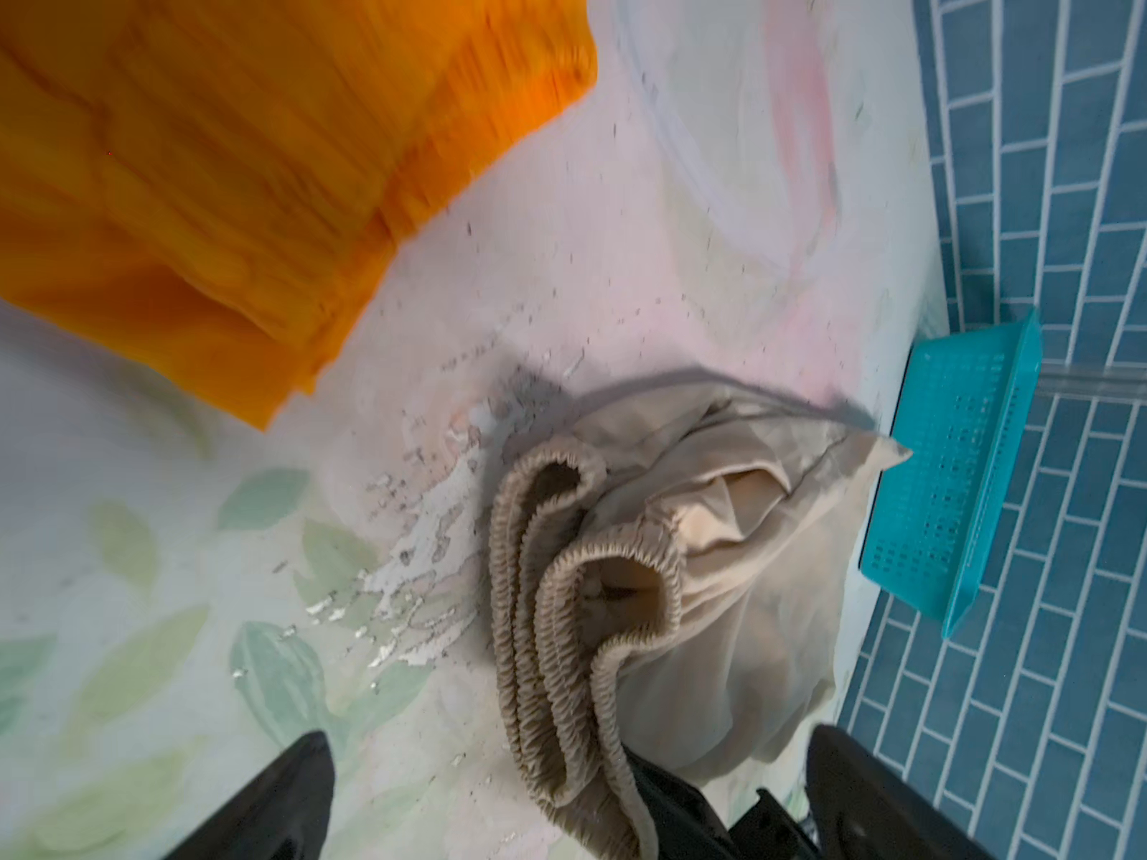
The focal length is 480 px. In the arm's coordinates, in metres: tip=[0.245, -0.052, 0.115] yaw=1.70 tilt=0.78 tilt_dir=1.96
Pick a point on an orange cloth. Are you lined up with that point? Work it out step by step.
Orange cloth: at (181, 169)
Spot straight below the gripper: (347, 553)
Offset right in the picture: about -0.034 m
Offset up in the picture: about 0.098 m
Picture right, in the arm's axes = (cos(yaw), sin(yaw)) = (cos(1.70), sin(1.70)) = (-0.129, 0.992)
Picture up, in the arm's axes = (-sin(yaw), cos(yaw)) = (-0.992, -0.129)
Move = offset right * picture right + offset up * picture up = -0.034 * (-0.129, 0.992) + 0.098 * (-0.992, -0.129) = (-0.093, -0.046) m
Target = tip + move = (0.245, -0.052) + (-0.093, -0.046) = (0.152, -0.098) m
Length of the move = sqrt((-0.093)^2 + (-0.046)^2) = 0.104 m
Lined up (within 0.02 m)? 0.104 >= 0.02, so no
